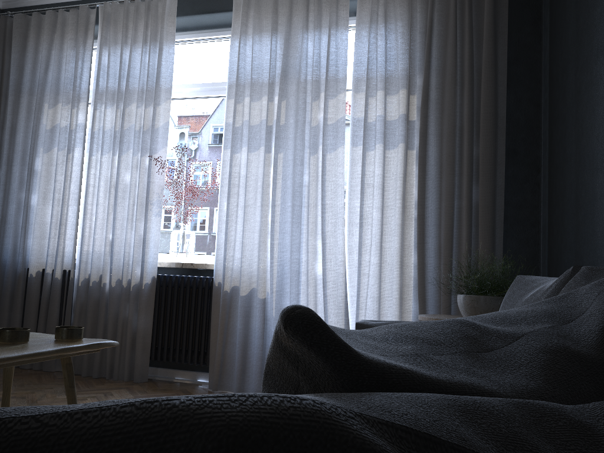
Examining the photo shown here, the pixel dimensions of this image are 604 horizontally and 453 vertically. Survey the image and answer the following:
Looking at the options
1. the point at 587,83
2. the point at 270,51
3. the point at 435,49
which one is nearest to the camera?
the point at 587,83

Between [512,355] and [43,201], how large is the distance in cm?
409

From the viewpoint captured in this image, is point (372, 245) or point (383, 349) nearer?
point (383, 349)

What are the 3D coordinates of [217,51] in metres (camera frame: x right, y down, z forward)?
(-0.66, -1.45, 4.14)

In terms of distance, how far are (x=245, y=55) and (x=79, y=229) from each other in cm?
173

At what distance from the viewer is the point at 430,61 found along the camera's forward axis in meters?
3.24

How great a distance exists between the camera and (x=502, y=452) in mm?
298

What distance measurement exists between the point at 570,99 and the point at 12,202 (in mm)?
3888

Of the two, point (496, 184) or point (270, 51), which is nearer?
point (496, 184)

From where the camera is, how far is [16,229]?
13.1 ft

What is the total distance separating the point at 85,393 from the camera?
3165 millimetres

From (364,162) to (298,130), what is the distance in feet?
1.62

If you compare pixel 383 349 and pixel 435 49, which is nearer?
pixel 383 349

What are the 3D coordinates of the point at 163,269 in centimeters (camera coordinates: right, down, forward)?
(-102, 25, 382)

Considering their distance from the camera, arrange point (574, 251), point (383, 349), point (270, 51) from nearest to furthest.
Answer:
point (383, 349) < point (574, 251) < point (270, 51)

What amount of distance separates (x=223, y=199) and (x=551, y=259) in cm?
205

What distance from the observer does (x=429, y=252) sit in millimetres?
3130

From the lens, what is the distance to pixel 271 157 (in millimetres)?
3457

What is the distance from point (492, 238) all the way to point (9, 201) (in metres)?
3.56

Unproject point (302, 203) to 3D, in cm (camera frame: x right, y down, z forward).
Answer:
(1, -20, 338)

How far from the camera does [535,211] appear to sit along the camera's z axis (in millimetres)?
3190

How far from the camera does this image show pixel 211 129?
4.08 metres

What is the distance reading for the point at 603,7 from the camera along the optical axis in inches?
77.8
